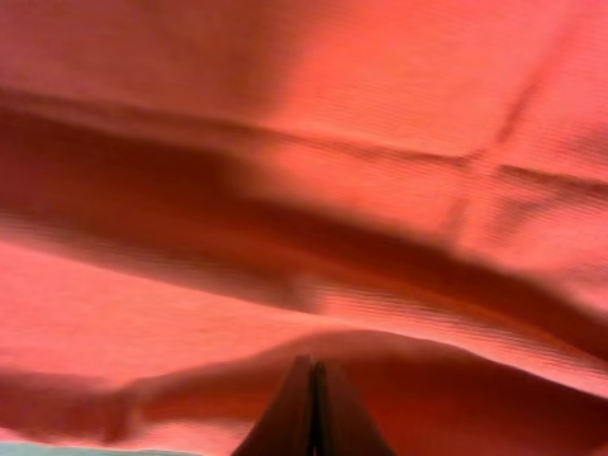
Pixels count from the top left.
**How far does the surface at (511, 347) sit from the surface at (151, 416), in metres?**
Roughly 0.107 metres.

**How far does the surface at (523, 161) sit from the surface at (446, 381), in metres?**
Roughly 0.069 metres.

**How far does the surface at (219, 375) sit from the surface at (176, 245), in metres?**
Roughly 0.048 metres.

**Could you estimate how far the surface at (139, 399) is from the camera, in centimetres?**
Roughly 13.1 centimetres.

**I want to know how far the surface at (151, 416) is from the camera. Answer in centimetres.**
Roughly 12.9 centimetres.

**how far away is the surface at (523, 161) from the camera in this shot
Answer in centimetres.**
Roughly 8.2 centimetres.

